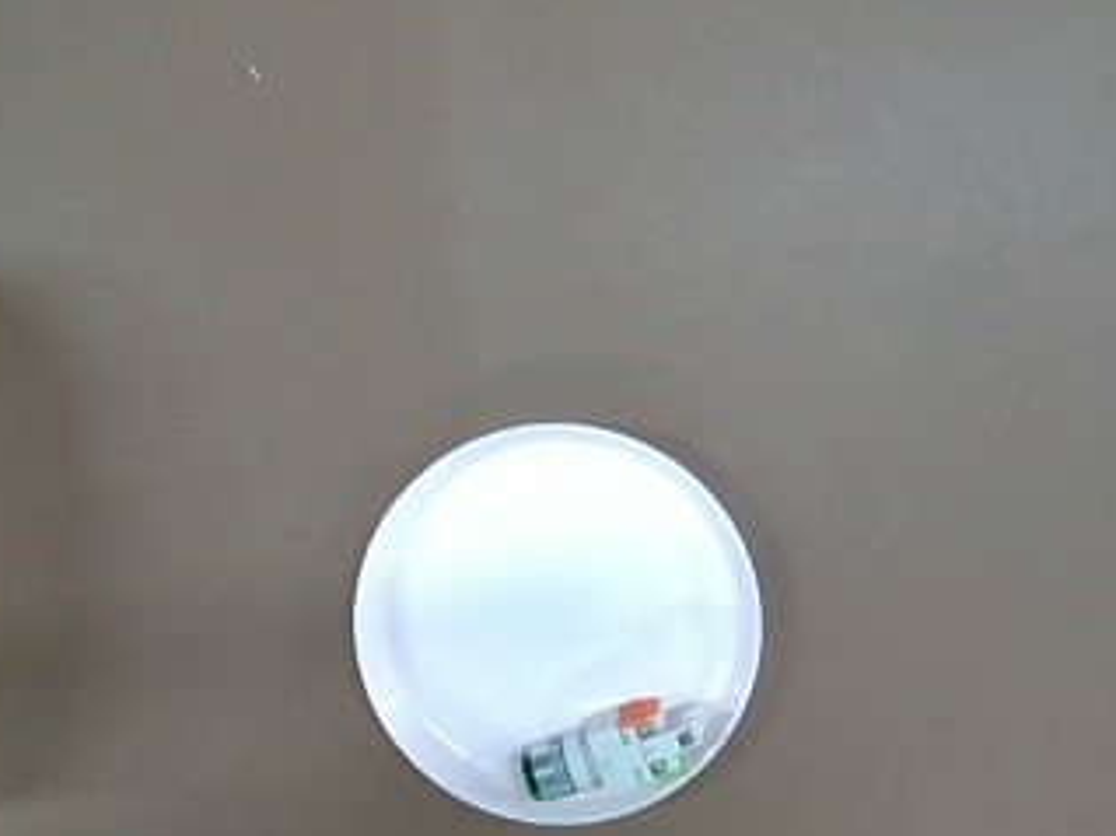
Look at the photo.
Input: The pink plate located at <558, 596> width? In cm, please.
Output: 18.3 centimetres
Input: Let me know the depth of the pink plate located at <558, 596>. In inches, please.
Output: 24.4 inches
